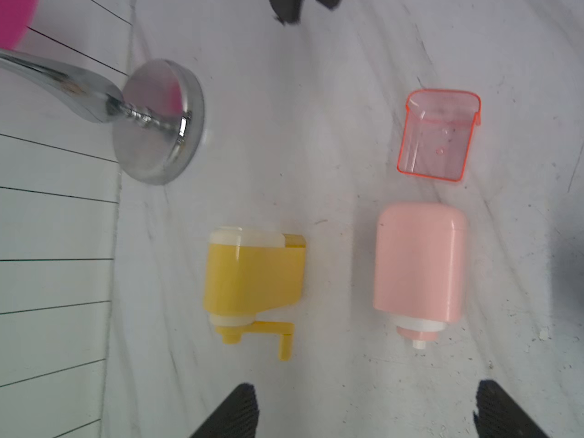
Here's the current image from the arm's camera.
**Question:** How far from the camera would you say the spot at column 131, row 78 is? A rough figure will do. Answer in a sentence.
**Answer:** The z-distance from the camera to the spot at column 131, row 78 is 41 cm.

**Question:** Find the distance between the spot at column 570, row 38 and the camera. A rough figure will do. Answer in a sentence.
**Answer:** The distance between the lens and the spot at column 570, row 38 is 18 cm.

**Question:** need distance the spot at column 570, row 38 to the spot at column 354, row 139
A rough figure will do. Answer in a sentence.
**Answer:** The straight-line distance between the spot at column 570, row 38 and the spot at column 354, row 139 is 17 cm.

